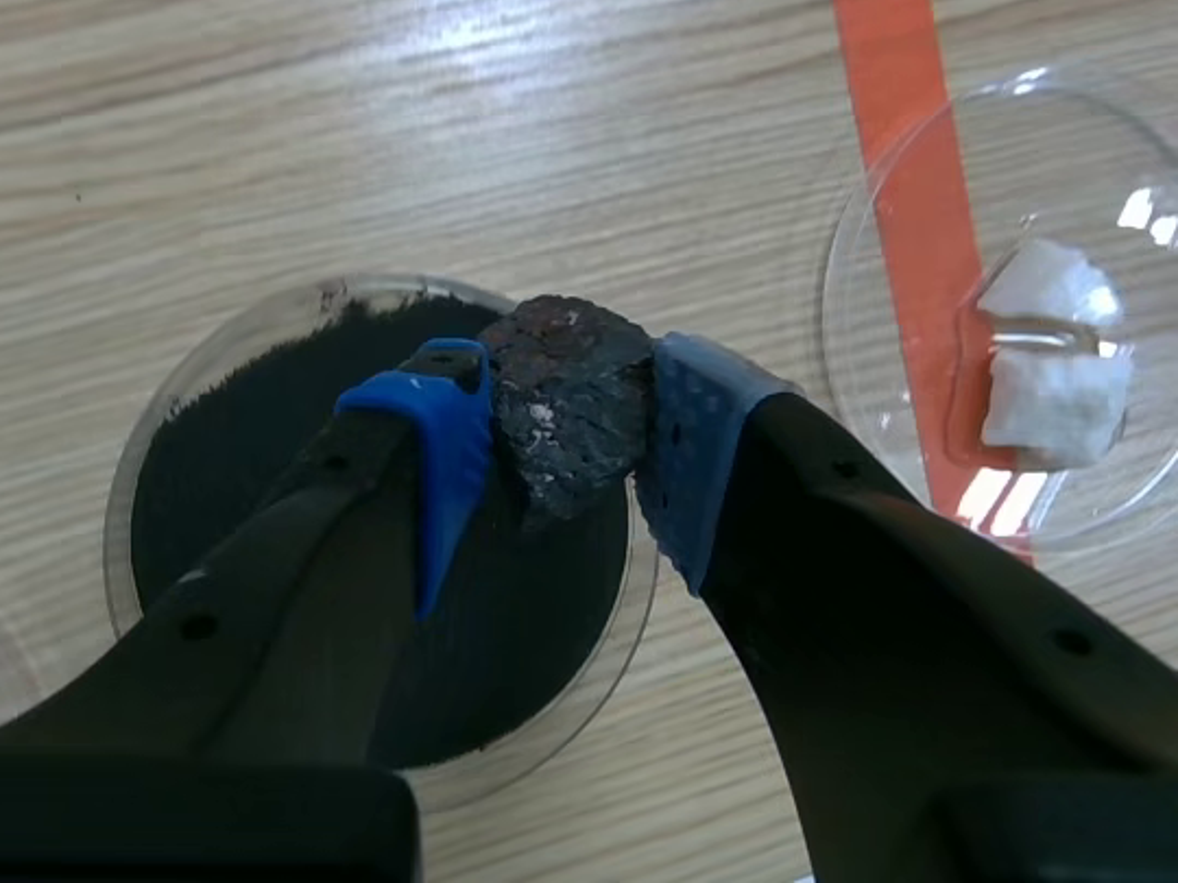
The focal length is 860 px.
The true width of the mineral is 1 inch.
